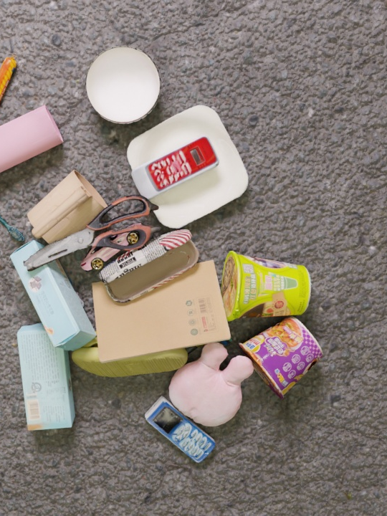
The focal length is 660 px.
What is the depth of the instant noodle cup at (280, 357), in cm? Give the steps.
Edges: (240, 343), (283, 397)
Actual span ≈ 11.1 cm
Apparent span = √((283 − 240)² + (397 − 343)²) = 69 px
Depth = focal length × actual span / apparent span = 660 × 11.1 / 69 = 106.2 cm
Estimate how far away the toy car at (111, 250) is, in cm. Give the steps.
Edges: (80, 266), (149, 226)
Actual span ≈ 12.9 cm
Apparent span = √((149 − 80)² + (266 − 226)²) = 80 px
Depth = focal length × actual span / apparent span = 660 × 12.9 / 80 = 106.4 cm
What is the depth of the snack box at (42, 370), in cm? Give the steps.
Edges: (40, 323), (52, 429)
Actual span ≈ 17.8 cm
Apparent span = √((52 − 40)² + (429 − 323)²) = 107 px
Depth = focal length × actual span / apparent span = 660 × 17.8 / 107 = 109.8 cm
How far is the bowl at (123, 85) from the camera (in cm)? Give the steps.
Edges: (123, 47), (123, 124)
Actual span ≈ 12.1 cm
Apparent span = 124 − 47 = 77 px
Depth = focal length × actual span / apparent span = 660 × 12.1 / 77 = 103.7 cm
